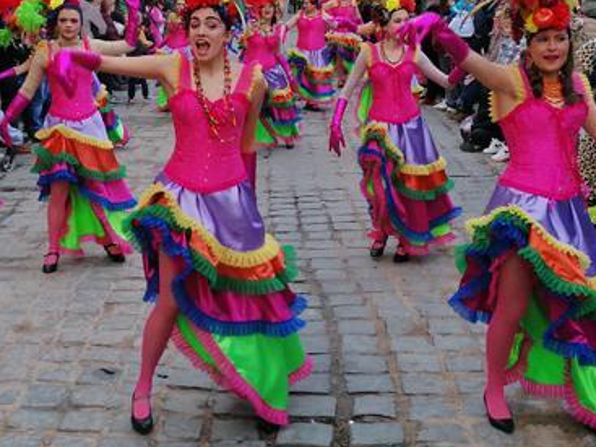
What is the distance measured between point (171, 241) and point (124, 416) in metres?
0.95

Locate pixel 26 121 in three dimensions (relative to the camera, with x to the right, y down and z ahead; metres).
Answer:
(-3.51, -1.32, 11.71)

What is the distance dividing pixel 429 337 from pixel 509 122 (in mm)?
1611

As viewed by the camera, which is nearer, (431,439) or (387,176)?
(431,439)

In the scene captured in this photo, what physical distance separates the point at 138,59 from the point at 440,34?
55.2 inches

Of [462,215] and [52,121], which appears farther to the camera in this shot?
[462,215]

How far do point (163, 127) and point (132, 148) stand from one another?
5.68 ft

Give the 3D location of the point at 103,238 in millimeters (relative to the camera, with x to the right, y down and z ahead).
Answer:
(-1464, 110, 6884)

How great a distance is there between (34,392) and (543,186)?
264cm

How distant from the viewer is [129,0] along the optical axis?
1695cm

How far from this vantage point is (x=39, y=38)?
8127 millimetres

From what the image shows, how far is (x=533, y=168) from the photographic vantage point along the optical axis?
13.9ft

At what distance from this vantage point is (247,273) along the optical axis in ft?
13.6

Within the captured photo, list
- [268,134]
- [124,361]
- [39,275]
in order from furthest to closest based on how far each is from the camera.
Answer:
1. [268,134]
2. [39,275]
3. [124,361]

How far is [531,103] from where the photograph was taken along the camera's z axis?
4236 millimetres

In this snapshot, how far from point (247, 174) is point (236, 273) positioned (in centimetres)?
51

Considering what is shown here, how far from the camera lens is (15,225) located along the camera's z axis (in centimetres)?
797

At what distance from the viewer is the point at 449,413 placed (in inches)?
177

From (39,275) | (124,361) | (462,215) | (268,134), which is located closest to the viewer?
(124,361)

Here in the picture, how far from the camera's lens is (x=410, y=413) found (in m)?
4.51

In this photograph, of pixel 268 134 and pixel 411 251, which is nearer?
pixel 411 251

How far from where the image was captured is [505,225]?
164 inches

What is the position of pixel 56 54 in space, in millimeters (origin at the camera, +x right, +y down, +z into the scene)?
(-1766, -1232, 6590)
